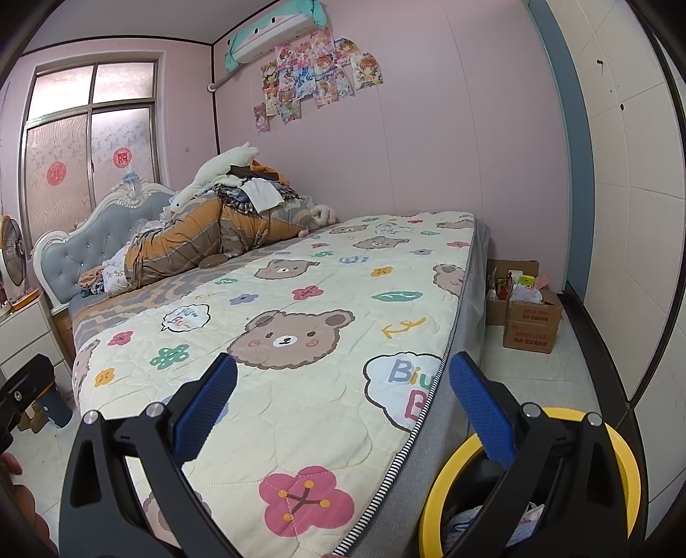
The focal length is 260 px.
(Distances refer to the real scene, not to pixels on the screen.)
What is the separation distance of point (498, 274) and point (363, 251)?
40.95 inches

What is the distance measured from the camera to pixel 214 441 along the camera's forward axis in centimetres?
23.4

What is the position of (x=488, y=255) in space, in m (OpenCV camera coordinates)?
(0.937, -0.155, 1.539)

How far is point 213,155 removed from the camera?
229.5 cm

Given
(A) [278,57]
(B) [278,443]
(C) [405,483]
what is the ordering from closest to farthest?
1. (C) [405,483]
2. (B) [278,443]
3. (A) [278,57]

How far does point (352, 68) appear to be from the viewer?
1443 millimetres

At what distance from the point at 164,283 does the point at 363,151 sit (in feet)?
4.907

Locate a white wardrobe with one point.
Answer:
(635, 215)

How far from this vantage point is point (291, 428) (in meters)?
0.259

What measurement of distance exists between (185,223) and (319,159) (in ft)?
3.673

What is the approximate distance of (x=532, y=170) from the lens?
1189mm

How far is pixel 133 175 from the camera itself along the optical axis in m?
1.510

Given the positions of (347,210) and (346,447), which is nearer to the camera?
(346,447)

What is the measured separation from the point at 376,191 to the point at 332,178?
1.188 feet

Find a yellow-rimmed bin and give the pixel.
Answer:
(631,472)

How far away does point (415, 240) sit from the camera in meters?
1.036

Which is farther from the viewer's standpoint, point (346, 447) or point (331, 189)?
point (331, 189)

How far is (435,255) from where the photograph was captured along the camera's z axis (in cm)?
79.7

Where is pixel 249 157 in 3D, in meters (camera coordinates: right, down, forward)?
(-0.685, -0.872, 1.663)
